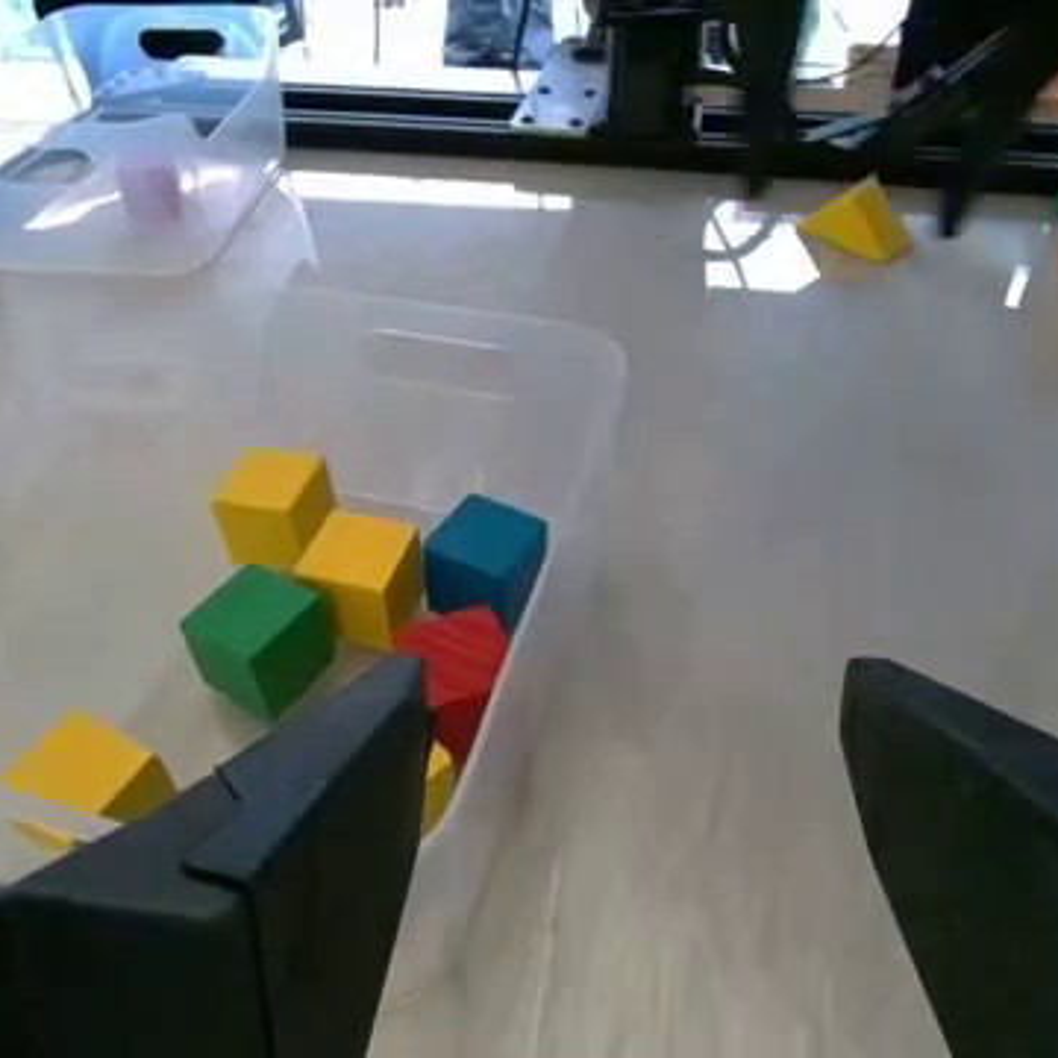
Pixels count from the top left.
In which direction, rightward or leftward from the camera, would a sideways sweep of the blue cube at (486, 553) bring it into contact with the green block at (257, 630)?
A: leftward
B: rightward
A
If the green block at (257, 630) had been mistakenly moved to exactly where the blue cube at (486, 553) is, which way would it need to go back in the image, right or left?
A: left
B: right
A
